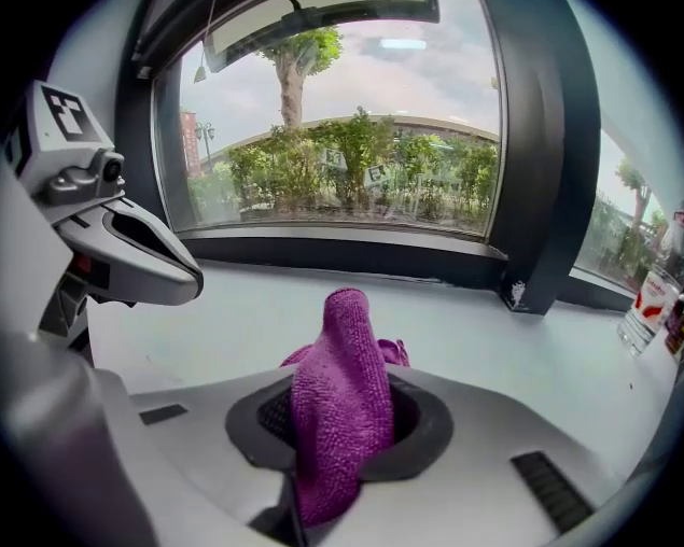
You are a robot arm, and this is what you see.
In terms of distance from the camera, by what margin does the bottom rail located at (343,256) exceed the cloth located at (343,392)?
1) 17 centimeters
2) 8 centimeters
Answer: 1) 17 centimeters
Tell me the distance from the camera to the point at (233,288).
1) 113 centimeters
2) 22 centimeters
3) 38 centimeters
4) 66 centimeters
Answer: 2) 22 centimeters
Tell me by how much the point at (437,224) is farther from the camera than the point at (315,356).
1) 65 centimeters
2) 33 centimeters
3) 17 centimeters
Answer: 3) 17 centimeters
The point at (428,140) or the point at (320,206), which one's closer?
1) the point at (428,140)
2) the point at (320,206)
Answer: 1) the point at (428,140)
is the point at (246,365) nearer to camera compared to the point at (354,252)
1) Yes
2) No
Answer: 1) Yes
what's the real distance the cloth located at (343,392) to the bottom rail located at (343,256)
1) 18 centimeters
2) 9 centimeters
3) 7 centimeters
4) 13 centimeters
Answer: 1) 18 centimeters
